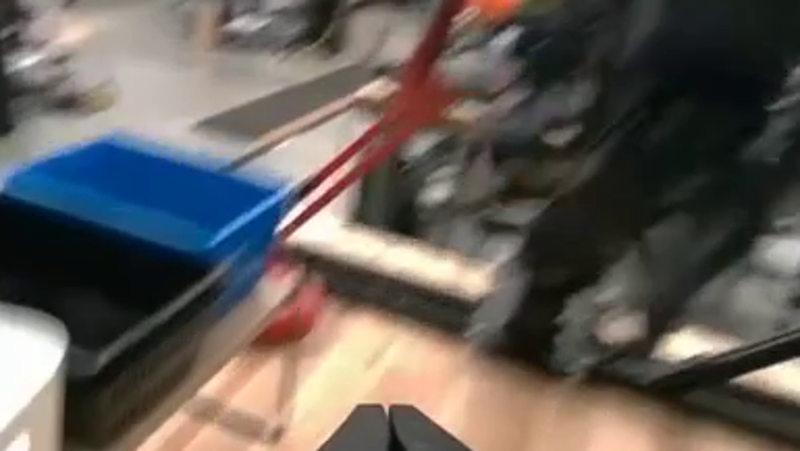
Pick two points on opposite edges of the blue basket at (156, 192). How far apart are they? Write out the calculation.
Real size ≈ 16.3 cm
Edges: (23, 167), (268, 249)
Size in pixels = √((268 − 23)² + (249 − 167)²) = 258 px
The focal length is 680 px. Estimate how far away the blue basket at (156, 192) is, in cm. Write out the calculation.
Distance from the camera = focal length × real size ÷ size in pixels = 680 × 16.3 ÷ 258 = 43.0 cm
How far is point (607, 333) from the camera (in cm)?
69.7
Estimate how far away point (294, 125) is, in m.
3.90
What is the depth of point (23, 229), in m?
0.39
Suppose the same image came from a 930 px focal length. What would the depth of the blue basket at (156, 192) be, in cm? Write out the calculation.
Distance from the camera = focal length × real size ÷ size in pixels = 930 × 16.3 ÷ 258 = 58.8 cm
